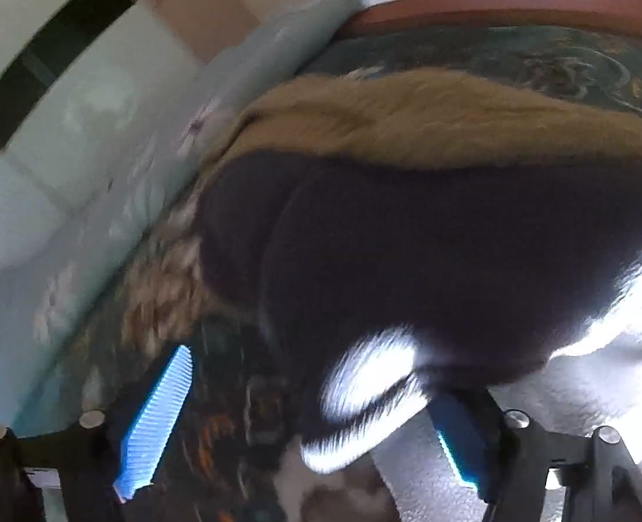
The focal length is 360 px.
- Please verify whether the lens is less than 100mm from the surface at 331,182.
Options: Yes | No
- No
- Along the viewing direction, how far away is the surface at 580,134?
Options: 83mm | 26mm | 47mm
- 83mm
- Tell me how far into the scene the surface at 161,24 sits, measured from the camera.
Options: 1384mm | 639mm
- 1384mm
- Checking: how far is the surface at 319,90 from my camera right now?
Options: 115mm | 328mm | 554mm | 195mm
- 195mm
- Camera distance of the surface at 287,443?
Options: 59mm | 203mm | 110mm | 375mm
- 203mm
